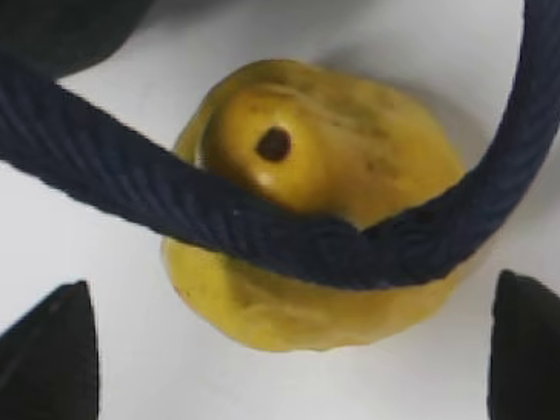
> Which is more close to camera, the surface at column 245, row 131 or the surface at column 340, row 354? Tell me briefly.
The surface at column 245, row 131 is closer.
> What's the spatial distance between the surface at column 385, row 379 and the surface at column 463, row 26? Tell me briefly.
Somewhere around 100 mm.
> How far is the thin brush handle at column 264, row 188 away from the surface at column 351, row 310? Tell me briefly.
This photo doesn't show any thin brush handle.
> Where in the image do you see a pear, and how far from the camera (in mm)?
column 323, row 157, 141 mm
